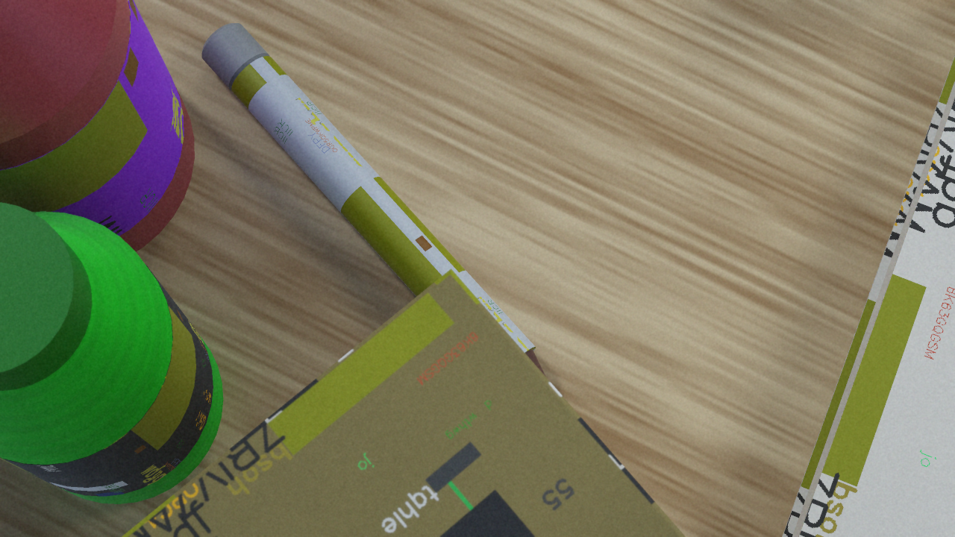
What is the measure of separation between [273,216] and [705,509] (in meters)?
0.122

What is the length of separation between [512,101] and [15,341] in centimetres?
15.9

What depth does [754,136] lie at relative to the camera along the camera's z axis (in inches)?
14.94

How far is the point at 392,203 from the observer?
0.363 metres

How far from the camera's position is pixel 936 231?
0.348 m

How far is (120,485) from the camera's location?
331mm

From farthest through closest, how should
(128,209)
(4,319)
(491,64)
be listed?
(491,64)
(128,209)
(4,319)

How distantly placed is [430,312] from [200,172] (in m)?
0.155

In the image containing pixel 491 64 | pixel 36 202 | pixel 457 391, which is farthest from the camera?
pixel 491 64

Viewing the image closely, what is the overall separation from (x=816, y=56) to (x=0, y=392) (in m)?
0.215

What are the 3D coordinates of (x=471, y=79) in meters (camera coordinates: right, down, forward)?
(-0.002, -0.046, 0.383)

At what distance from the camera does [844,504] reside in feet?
1.090

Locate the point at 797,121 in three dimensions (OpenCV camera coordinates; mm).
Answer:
(78, -36, 380)

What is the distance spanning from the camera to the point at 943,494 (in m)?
0.333

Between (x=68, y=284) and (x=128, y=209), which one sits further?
(x=128, y=209)

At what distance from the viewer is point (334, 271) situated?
0.370 metres

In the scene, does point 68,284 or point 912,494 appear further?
point 912,494

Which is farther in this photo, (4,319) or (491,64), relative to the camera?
(491,64)

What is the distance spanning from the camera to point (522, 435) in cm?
23.2

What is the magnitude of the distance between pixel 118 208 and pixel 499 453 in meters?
0.145

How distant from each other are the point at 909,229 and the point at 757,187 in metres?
0.041

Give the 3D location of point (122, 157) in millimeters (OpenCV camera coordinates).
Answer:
(-74, -23, 327)

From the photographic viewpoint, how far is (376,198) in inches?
14.25
